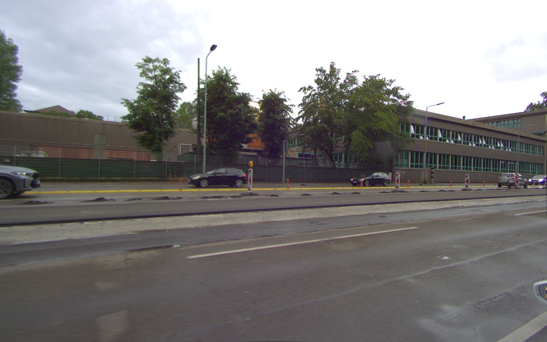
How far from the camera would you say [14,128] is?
114 feet

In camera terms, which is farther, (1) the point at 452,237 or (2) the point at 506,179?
(2) the point at 506,179

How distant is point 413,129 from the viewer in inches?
1669

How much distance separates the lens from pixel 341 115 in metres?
32.0

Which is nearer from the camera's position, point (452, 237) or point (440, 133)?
point (452, 237)

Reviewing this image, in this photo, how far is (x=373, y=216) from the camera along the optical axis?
9.17m

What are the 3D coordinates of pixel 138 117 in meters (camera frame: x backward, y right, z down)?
(-23.87, -11.69, -4.56)

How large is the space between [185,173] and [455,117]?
45757 mm

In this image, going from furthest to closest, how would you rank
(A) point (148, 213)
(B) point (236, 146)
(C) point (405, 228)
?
1. (B) point (236, 146)
2. (A) point (148, 213)
3. (C) point (405, 228)

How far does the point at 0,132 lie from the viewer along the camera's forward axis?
34.1 m

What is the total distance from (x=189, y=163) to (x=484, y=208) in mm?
21899

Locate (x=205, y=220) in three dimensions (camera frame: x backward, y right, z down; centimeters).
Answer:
(-771, -192, 126)

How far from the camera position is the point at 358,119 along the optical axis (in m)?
33.0

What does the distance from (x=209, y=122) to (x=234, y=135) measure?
2723 mm

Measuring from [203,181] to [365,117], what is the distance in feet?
81.4

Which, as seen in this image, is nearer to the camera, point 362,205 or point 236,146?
point 362,205

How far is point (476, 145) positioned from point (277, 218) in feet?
190

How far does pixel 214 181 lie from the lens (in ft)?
66.5

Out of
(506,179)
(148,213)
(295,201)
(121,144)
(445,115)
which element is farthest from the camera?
(445,115)

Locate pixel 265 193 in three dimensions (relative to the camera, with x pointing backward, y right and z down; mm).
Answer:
(-15171, -566, 1053)

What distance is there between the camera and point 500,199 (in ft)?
52.6

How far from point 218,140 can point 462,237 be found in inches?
874

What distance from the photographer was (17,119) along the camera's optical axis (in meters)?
34.9
